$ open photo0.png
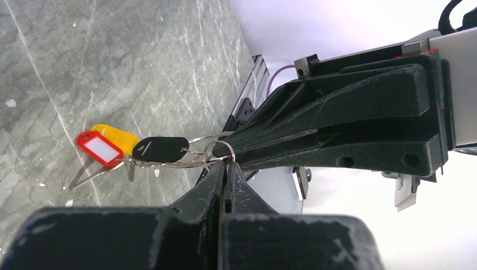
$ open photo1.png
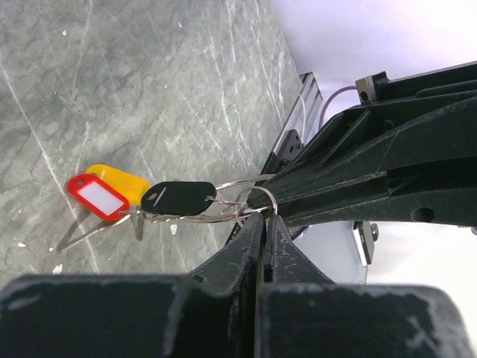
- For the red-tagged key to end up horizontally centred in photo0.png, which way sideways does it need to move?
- Right
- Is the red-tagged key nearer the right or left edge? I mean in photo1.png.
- Left
